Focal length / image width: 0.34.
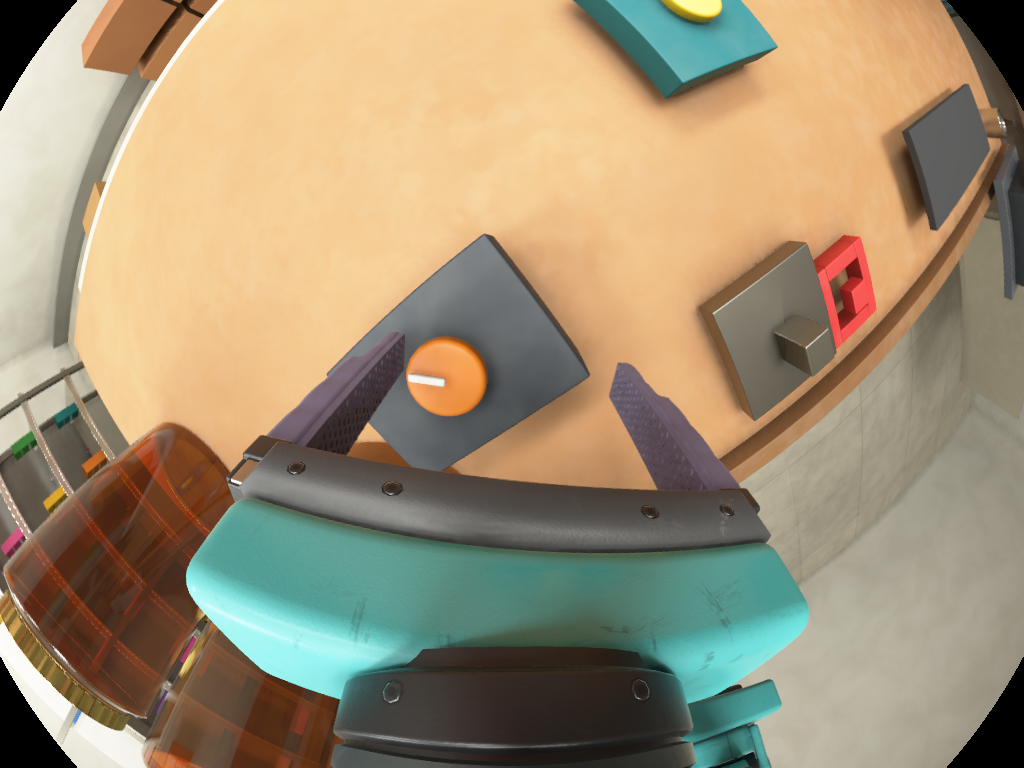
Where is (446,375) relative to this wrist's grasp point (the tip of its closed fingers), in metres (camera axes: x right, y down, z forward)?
(-0.043, 0.005, 0.021)

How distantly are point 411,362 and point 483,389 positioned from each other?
0.052 meters

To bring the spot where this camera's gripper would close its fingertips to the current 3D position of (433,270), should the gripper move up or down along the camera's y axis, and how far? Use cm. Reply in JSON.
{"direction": "up", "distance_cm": 9.1}

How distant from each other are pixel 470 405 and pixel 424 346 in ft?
0.167

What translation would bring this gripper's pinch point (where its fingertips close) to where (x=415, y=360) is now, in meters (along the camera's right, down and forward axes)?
(-0.063, -0.004, 0.018)

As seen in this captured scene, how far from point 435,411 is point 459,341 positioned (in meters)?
0.053

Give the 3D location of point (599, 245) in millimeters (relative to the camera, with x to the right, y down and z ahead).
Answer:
(77, -122, 286)

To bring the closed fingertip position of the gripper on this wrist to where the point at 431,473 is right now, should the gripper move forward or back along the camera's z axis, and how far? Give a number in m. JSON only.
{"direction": "back", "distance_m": 0.131}

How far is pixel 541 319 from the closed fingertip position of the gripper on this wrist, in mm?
40

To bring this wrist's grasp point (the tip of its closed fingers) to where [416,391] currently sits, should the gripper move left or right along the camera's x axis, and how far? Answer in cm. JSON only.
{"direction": "left", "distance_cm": 6.5}

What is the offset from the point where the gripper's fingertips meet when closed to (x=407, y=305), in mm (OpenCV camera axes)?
(-69, -41, 14)

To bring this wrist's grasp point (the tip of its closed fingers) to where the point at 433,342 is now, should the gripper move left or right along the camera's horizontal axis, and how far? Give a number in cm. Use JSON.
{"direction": "left", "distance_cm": 5.0}

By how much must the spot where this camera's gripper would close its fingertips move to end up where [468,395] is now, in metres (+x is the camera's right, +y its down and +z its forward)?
(-0.028, 0.019, 0.026)

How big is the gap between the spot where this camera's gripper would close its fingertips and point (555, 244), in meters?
0.142

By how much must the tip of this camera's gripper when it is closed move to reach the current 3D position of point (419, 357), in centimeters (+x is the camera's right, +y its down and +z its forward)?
(-6.0, -0.6, 1.7)

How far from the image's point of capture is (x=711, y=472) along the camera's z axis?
10.8 cm

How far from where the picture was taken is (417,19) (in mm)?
195

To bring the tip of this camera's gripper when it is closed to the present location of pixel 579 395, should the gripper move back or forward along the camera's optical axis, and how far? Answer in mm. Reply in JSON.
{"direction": "forward", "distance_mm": 135}

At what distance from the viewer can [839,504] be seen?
1.518 metres

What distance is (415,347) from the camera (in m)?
0.234
